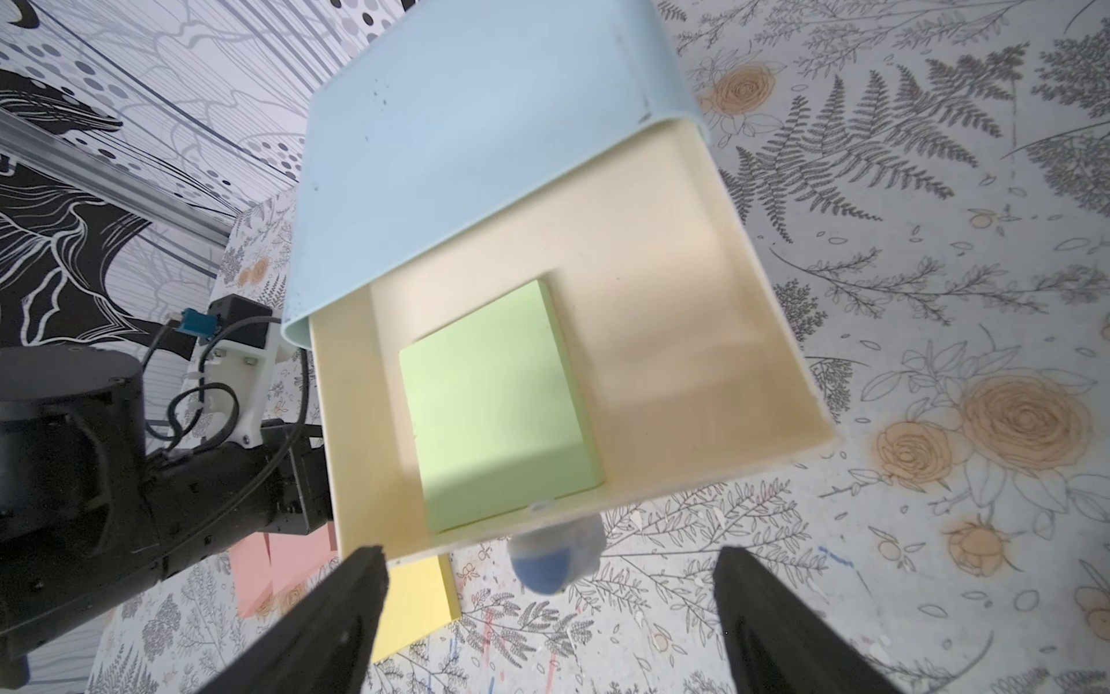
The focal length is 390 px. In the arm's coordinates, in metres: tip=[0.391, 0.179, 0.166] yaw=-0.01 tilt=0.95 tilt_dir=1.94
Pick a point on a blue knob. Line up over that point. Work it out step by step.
Blue knob: at (556, 557)
Spot straight below the gripper: (599, 558)
Gap right in the image ≈ -0.009 m
Gap up in the image ≈ 0.001 m
Image right, in the arm's axes = (cos(yaw), sin(yaw)) = (cos(-0.01), sin(-0.01)) = (1.000, -0.010)
Image up, in the arm's axes = (-sin(yaw), cos(yaw)) = (0.010, 1.000)
Move = gap right × image right + gap up × image up = -0.009 × (1.000, -0.010) + 0.001 × (0.010, 1.000) = (-0.009, 0.001) m
New position = tip + move = (0.391, 0.179) + (-0.009, 0.001) = (0.382, 0.180) m
Length of the move = √((-0.009)² + 0.001²) = 0.009 m
Lined up before moving (within 0.02 m)? 0.009 < 0.02, so yes
